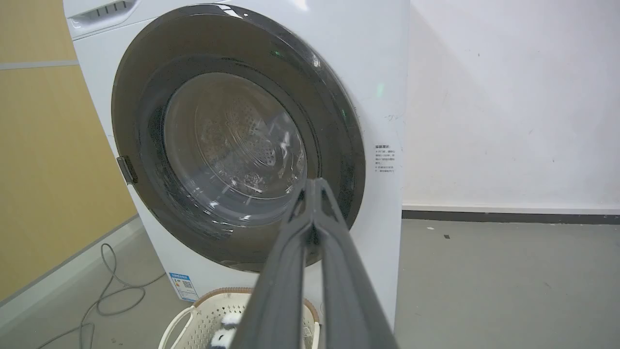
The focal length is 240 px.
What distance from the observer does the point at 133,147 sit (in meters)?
0.466

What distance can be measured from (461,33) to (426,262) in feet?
2.373

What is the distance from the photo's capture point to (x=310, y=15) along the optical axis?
321mm

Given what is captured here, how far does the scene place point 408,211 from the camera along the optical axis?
3.168ft

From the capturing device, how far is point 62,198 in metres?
0.847

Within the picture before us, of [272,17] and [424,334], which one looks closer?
[272,17]

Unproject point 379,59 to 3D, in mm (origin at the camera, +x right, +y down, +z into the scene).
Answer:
(96, -157, 322)

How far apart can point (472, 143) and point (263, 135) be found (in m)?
0.737

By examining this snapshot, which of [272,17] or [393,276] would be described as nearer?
[272,17]

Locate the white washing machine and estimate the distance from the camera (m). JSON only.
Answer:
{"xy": [382, 87], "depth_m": 0.336}

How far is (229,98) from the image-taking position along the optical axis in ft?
1.398

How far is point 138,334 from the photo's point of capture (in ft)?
2.128

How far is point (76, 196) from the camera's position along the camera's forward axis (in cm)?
89.1

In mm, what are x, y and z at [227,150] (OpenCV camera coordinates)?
(-170, -48, 499)

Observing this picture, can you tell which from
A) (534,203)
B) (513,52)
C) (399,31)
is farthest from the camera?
(534,203)

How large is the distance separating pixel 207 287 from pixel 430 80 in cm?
91.7

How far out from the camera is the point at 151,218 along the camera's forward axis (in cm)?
57.8

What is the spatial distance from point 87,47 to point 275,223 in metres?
0.494
